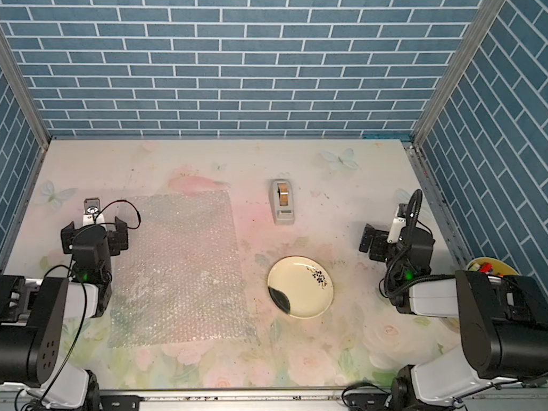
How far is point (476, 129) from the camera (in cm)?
99.4
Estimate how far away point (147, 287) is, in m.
0.921
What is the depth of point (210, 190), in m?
1.096
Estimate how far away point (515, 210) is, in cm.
87.0
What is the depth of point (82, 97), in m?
1.149
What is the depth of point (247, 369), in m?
0.812
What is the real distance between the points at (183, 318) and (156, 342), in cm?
7.6
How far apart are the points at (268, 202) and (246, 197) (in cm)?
6.2
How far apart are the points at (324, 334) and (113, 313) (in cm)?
47.1
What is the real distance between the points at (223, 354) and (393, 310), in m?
0.401
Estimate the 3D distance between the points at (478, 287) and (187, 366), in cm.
56.5
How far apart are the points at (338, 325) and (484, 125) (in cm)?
61.3
